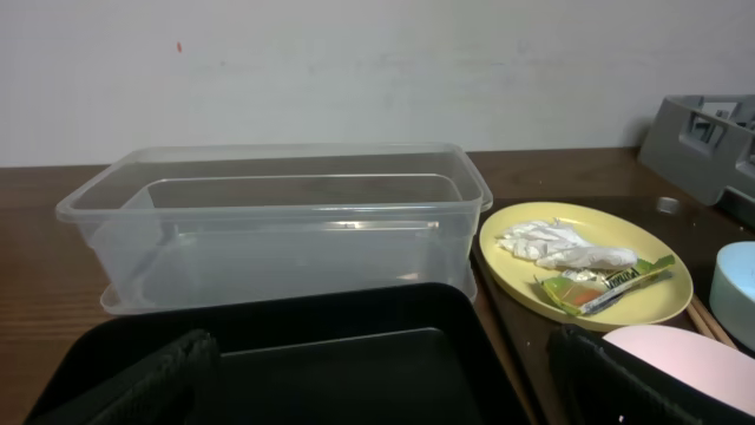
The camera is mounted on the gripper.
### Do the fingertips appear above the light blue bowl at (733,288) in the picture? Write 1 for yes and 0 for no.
0

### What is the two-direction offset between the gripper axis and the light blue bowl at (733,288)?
right 26.8 centimetres, down 10.6 centimetres

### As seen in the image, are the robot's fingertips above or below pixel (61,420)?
above

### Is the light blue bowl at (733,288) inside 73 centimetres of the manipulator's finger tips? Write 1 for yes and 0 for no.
1

